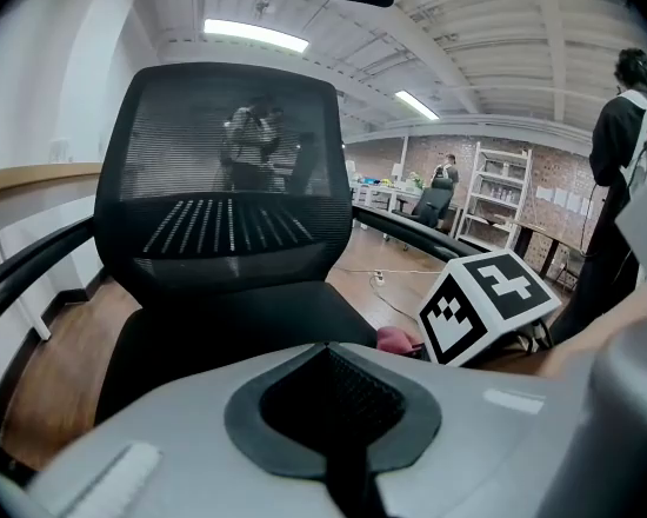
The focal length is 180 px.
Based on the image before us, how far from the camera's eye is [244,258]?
0.34 m

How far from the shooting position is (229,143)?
277 millimetres

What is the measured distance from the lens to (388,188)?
8.053 ft

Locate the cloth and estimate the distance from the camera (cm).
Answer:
[394,340], 25.3 cm

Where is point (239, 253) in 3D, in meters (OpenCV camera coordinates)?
(-0.166, -0.011, 0.331)

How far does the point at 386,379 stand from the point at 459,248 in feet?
0.68

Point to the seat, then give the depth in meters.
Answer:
[239,327], 0.296 meters

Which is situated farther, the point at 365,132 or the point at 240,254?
the point at 365,132

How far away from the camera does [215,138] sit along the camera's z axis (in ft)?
0.86

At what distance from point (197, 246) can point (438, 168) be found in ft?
11.17

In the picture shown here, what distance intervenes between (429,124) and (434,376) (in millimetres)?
5376

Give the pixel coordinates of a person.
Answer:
(628, 117)

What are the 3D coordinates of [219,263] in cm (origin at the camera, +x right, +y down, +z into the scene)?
(-20.5, 0.8, 32.1)

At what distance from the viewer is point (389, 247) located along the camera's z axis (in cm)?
222.8

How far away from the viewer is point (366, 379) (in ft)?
0.23

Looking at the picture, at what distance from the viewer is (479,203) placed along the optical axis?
115.37 inches

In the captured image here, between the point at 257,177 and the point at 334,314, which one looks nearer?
the point at 257,177

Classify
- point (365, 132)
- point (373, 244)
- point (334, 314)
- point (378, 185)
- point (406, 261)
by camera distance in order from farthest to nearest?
point (365, 132), point (378, 185), point (373, 244), point (406, 261), point (334, 314)

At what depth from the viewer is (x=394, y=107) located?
128.02 inches

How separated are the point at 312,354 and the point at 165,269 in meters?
0.34
